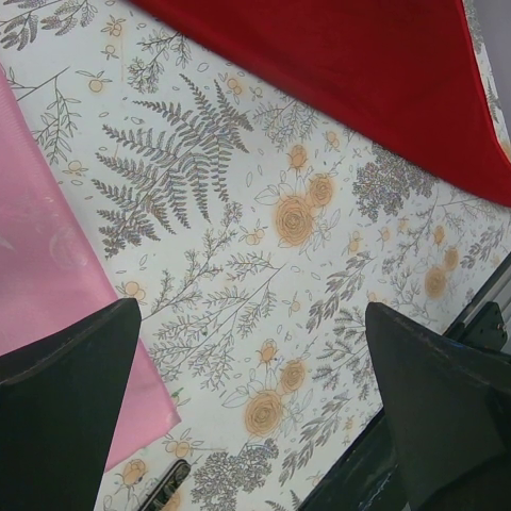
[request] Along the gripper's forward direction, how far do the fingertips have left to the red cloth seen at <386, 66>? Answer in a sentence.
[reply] Only counting the approach direction, the red cloth seen at <386, 66> is forward of the fingertip plane by 339 mm.
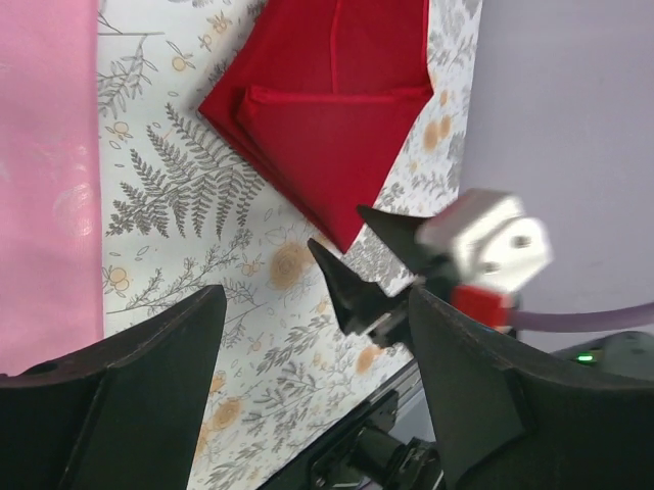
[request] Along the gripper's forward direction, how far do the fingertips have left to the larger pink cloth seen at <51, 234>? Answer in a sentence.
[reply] Only counting the approach direction, the larger pink cloth seen at <51, 234> is forward of the fingertip plane by 59 mm.
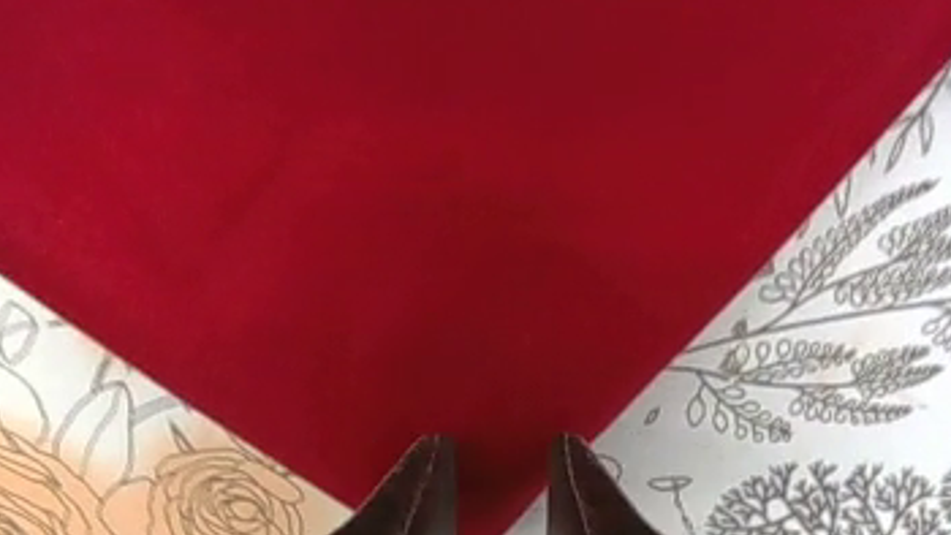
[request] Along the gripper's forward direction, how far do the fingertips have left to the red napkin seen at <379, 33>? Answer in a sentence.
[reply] Only counting the approach direction, the red napkin seen at <379, 33> is forward of the fingertip plane by 41 mm.
